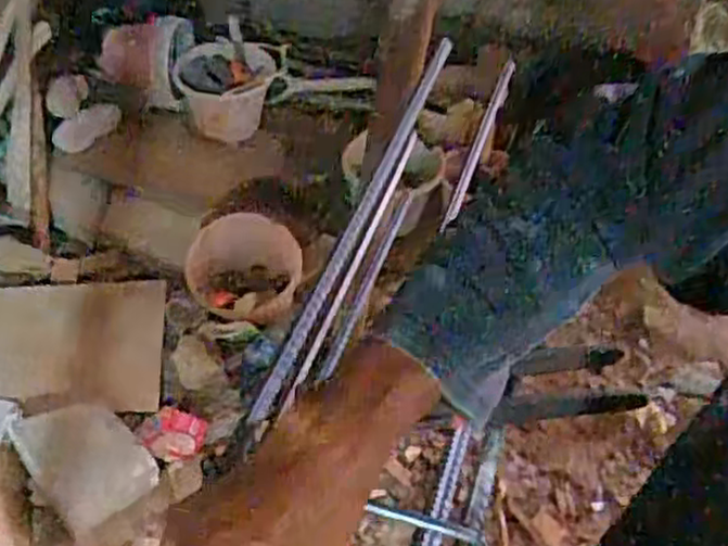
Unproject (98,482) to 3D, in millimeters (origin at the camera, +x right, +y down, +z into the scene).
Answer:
(-522, 412, 1528)

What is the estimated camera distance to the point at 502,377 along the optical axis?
1.479 ft

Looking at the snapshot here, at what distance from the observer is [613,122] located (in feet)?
1.232

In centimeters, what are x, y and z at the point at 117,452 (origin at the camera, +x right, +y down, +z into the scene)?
(-48.7, 35.5, 154.7)

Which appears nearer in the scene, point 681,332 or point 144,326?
point 681,332

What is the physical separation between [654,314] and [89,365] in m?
1.580

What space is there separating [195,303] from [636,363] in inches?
56.81

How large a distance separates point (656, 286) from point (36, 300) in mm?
1543

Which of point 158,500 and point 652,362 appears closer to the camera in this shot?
point 652,362

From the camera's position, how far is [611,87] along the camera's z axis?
360 millimetres

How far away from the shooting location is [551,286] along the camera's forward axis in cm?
43.0

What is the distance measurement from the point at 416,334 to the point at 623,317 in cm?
10.9

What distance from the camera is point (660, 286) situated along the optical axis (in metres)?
0.427

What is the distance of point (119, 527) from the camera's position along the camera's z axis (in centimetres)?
151.3

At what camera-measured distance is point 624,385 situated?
0.445 metres

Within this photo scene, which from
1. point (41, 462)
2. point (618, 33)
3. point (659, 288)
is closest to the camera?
point (618, 33)

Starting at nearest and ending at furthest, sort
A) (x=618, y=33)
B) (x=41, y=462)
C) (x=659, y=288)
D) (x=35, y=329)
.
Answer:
(x=618, y=33) → (x=659, y=288) → (x=41, y=462) → (x=35, y=329)

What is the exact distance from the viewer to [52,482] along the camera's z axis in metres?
1.507

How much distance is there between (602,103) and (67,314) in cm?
157.8

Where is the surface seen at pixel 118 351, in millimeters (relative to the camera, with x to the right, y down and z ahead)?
(-563, 181, 1819)

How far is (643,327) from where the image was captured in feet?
1.427

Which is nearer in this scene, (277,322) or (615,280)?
(615,280)

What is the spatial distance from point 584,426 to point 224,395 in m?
1.461
